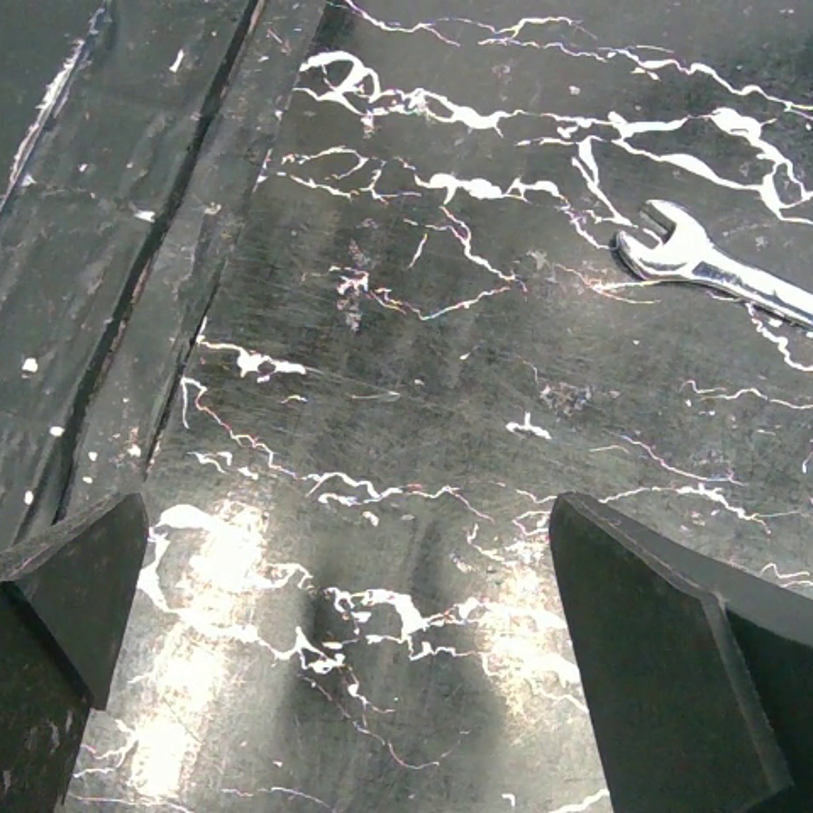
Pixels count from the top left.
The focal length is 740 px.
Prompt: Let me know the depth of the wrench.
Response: 28.6 centimeters

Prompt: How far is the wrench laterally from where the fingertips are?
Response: right 13.3 centimeters

